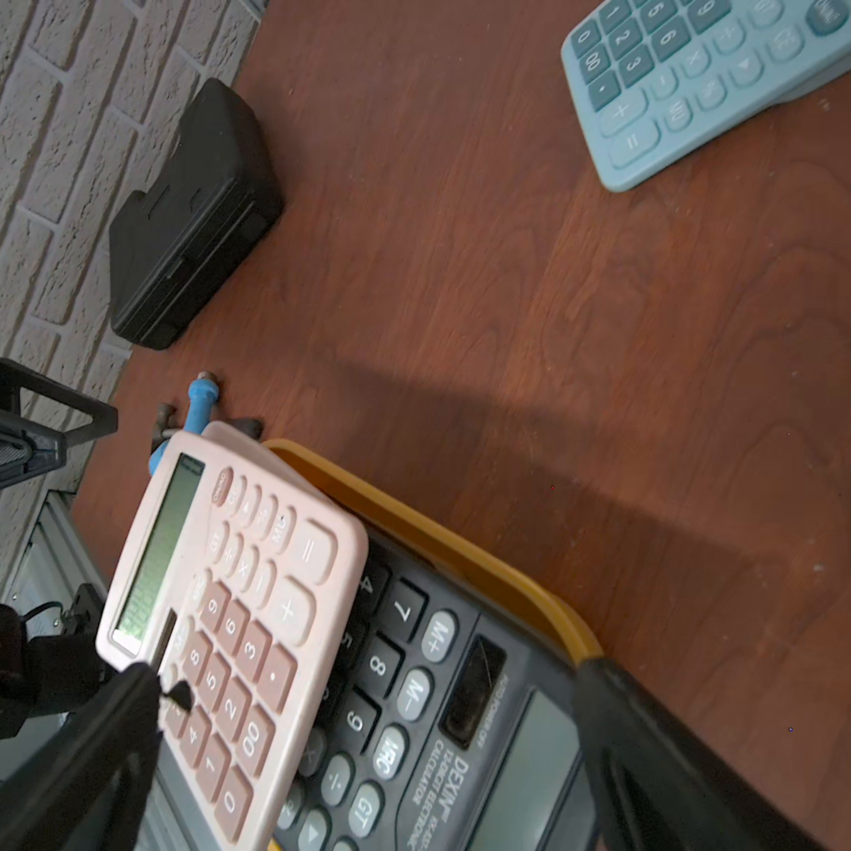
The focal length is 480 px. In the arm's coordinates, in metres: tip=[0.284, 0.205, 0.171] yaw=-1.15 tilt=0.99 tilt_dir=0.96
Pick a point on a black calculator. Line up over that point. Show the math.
Black calculator: pixel (440, 760)
Spot straight below the gripper: (524, 656)
Gap right in the picture: about -0.030 m
Gap up in the picture: about -0.031 m
Picture right, in the arm's axes = (cos(yaw), sin(yaw)) = (cos(-1.15), sin(-1.15)) = (0.408, -0.913)
Picture up, in the arm's axes = (-sin(yaw), cos(yaw)) = (0.913, 0.408)
Move = gap right * picture right + gap up * picture up = -0.030 * (0.408, -0.913) + (-0.031) * (0.913, 0.408) = (-0.041, 0.015) m
New position = tip + move = (0.284, 0.205) + (-0.041, 0.015) = (0.243, 0.220) m
Distance to move = sqrt((-0.041)^2 + 0.015^2) = 0.044 m
Lined up before moving (within 0.02 m)? 0.044 >= 0.02, so no
